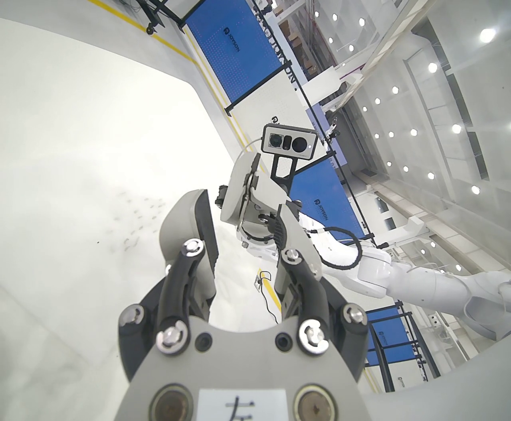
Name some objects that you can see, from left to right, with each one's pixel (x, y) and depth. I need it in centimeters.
- blue partition panel: [232, 40], 246.6 cm
- blue partition panel: [323, 197], 284.8 cm
- blue partition panel: [392, 331], 257.7 cm
- white power socket: [434, 321], 419.6 cm

